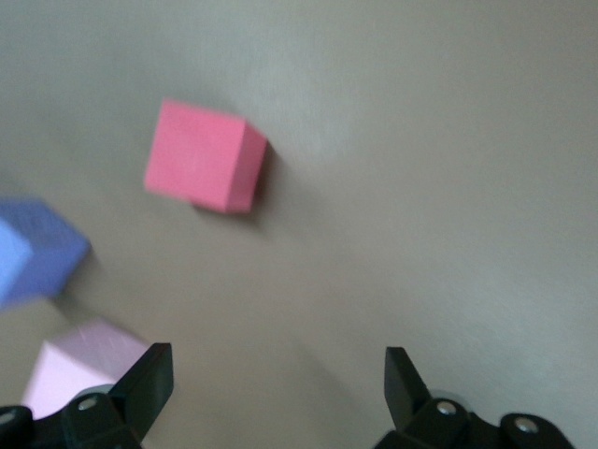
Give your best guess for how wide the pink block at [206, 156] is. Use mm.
The real-world width of the pink block at [206, 156] is close to 77 mm.
